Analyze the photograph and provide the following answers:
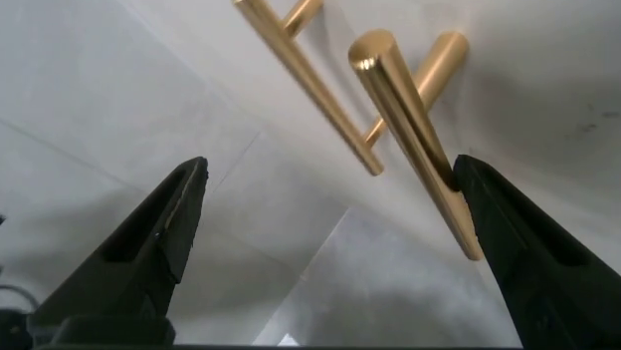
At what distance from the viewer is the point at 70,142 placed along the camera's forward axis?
0.46 meters

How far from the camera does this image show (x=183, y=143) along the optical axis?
0.56m

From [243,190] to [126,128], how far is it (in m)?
0.24

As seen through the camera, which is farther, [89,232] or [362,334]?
[362,334]

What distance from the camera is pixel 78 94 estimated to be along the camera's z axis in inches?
17.66

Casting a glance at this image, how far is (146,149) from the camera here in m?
0.53

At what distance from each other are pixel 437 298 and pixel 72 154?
0.71 m

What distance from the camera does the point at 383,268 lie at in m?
0.75

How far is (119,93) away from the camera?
47.6cm

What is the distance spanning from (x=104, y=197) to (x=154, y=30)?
275 millimetres

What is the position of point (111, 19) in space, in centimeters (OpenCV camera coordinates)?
(-27.3, -21.3, 43.4)

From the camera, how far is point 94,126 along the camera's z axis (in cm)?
47.5

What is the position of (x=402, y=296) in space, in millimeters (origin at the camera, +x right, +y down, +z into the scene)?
(200, 265, 704)

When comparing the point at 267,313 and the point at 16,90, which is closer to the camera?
the point at 16,90

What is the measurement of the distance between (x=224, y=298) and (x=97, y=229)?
1.061ft

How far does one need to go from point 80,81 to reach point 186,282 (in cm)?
41.9

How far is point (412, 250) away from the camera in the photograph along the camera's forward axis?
0.73 meters

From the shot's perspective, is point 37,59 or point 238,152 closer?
point 37,59

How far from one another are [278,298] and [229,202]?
336 mm

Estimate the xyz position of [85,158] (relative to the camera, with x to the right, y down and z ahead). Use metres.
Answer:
(-0.345, -0.026, 0.483)

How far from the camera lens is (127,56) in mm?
461
